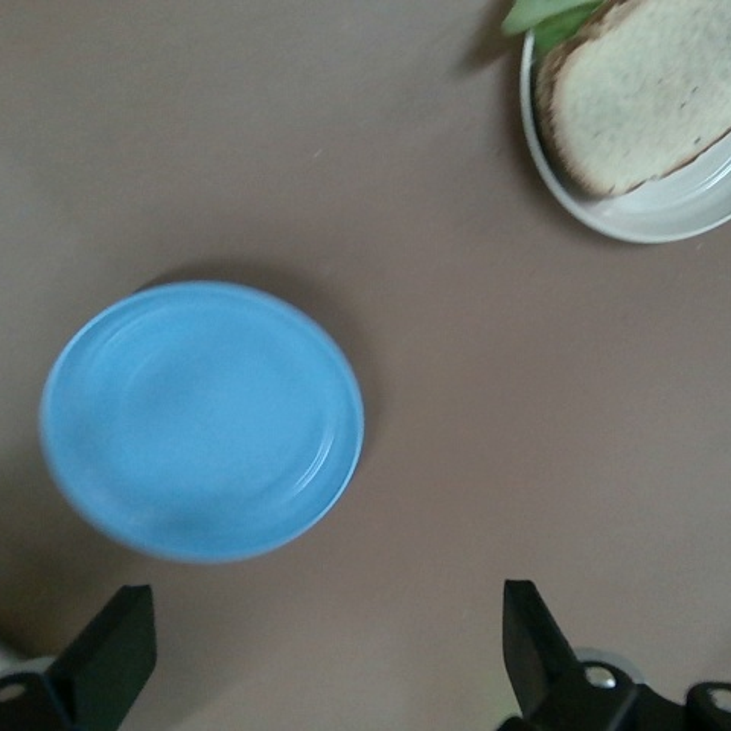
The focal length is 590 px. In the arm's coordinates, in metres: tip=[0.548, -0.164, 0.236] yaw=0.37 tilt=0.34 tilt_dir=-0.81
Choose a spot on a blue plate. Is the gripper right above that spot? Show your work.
Blue plate: at (201, 407)
Going straight down, the gripper lands at: (304, 335)
Gap right in the image ≈ -0.070 m
Gap up in the image ≈ -0.049 m
Image right, in the arm's axes = (cos(yaw), sin(yaw)) = (cos(0.37), sin(0.37)) = (0.932, 0.362)
Image up, in the arm's axes = (-sin(yaw), cos(yaw)) = (-0.362, 0.932)
Move = gap right × image right + gap up × image up = -0.070 × (0.932, 0.362) + (-0.049) × (-0.362, 0.932) = (-0.048, -0.071) m
Target = tip + move = (0.548, -0.164) + (-0.048, -0.071) = (0.500, -0.235) m
Distance to move = √((-0.048)² + (-0.071)²) = 0.086 m
Lined up (within 0.02 m)? 0.086 ≥ 0.02, so no
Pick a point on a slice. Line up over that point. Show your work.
Slice: at (658, 76)
Going straight down, the gripper lands at: (304, 335)
Gap right in the image ≈ 0.216 m
Gap up in the image ≈ 0.144 m
Image right, in the arm's axes = (cos(yaw), sin(yaw)) = (cos(0.37), sin(0.37)) = (0.932, 0.362)
Image up, in the arm's axes = (-sin(yaw), cos(yaw)) = (-0.362, 0.932)
Move = gap right × image right + gap up × image up = 0.216 × (0.932, 0.362) + 0.144 × (-0.362, 0.932) = (0.149, 0.212) m
Target = tip + move = (0.548, -0.164) + (0.149, 0.212) = (0.697, 0.048) m
Distance to move = √(0.149² + 0.212²) = 0.259 m
Lined up already (within 0.02 m)? 0.259 ≥ 0.02, so no
